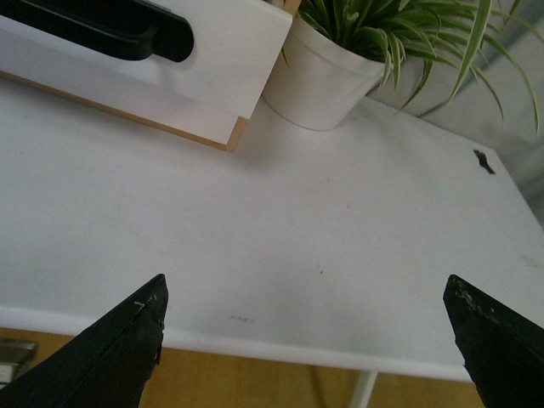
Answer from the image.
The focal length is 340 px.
Q: Suppose the fingertips of the gripper sit at the origin. Along the camera axes, x right, y down, z forward, where is the plant, in meters?
A: (0.197, -0.234, 0.301)
